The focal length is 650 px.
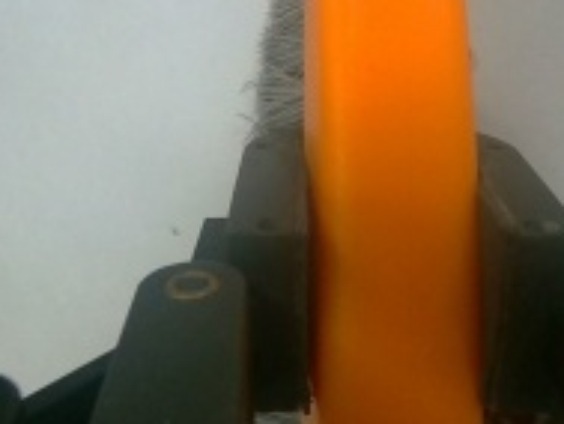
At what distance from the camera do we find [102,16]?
18.4 cm

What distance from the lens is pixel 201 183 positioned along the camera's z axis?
0.526 ft

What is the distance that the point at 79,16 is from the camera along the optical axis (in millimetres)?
188

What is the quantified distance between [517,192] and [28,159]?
14.9 centimetres

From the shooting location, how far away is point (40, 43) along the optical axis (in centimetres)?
19.4

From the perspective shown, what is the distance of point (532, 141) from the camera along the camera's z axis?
0.410 feet

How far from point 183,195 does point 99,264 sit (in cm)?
3.0

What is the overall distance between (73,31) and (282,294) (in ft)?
0.47

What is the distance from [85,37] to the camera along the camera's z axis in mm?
186

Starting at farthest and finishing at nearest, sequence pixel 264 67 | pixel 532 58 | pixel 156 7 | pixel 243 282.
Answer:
pixel 156 7 → pixel 264 67 → pixel 532 58 → pixel 243 282

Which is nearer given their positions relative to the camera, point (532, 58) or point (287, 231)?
point (287, 231)

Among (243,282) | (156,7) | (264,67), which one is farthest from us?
(156,7)

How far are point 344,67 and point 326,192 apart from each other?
15 millimetres

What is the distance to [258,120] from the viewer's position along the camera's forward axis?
0.15 metres

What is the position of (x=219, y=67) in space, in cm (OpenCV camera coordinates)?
(-1.5, -3.6, 16.3)

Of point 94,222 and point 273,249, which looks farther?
point 94,222

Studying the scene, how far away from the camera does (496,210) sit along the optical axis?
76 mm

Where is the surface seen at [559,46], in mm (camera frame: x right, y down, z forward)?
(56, -33, 125)

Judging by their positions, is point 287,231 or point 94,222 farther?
point 94,222

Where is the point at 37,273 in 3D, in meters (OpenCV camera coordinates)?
(-0.065, 0.016, 0.180)

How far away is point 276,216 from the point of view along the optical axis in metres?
0.08

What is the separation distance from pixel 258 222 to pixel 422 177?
0.02 meters
